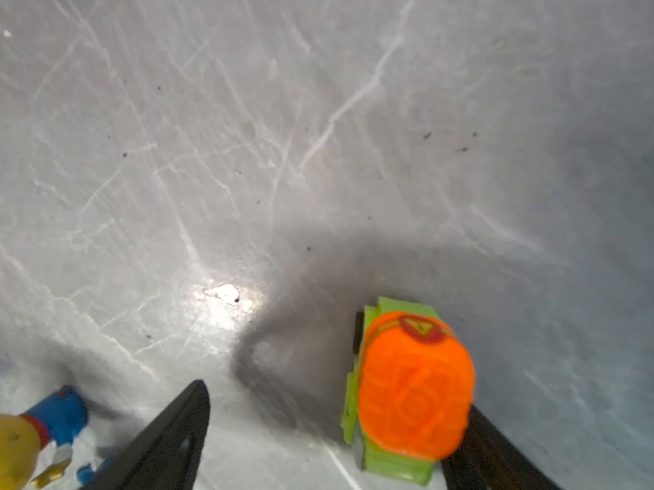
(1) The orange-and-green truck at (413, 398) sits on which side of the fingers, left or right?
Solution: Right for the orange-and-green truck at (413, 398).
